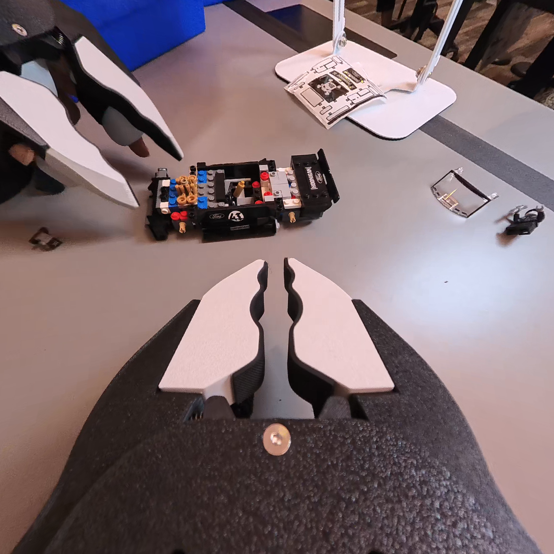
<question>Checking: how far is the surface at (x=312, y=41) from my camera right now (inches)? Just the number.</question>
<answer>15.4</answer>
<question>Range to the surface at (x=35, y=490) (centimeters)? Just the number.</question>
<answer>13.0</answer>
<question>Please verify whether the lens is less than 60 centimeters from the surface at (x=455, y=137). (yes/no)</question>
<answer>yes</answer>
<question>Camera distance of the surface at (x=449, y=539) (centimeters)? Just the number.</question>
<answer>3.8</answer>
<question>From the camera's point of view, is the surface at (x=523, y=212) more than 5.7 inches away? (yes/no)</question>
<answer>yes</answer>
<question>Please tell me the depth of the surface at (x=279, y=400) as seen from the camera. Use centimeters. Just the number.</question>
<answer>15.4</answer>
